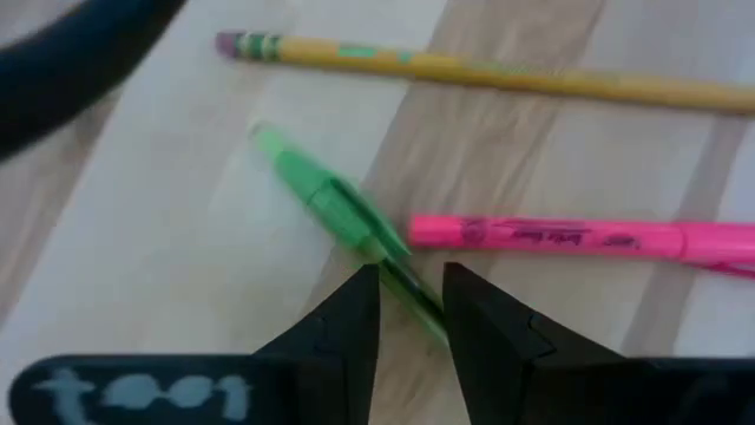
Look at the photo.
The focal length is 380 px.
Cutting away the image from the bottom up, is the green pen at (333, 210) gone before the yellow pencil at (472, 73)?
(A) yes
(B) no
(A) yes
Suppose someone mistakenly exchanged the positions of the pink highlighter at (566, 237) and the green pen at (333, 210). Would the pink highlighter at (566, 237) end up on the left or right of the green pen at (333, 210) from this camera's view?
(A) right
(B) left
(B) left
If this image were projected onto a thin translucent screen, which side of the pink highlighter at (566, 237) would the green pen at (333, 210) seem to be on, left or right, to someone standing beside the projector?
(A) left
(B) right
(A) left
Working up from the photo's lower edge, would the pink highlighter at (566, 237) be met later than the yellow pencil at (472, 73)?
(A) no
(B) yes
(A) no
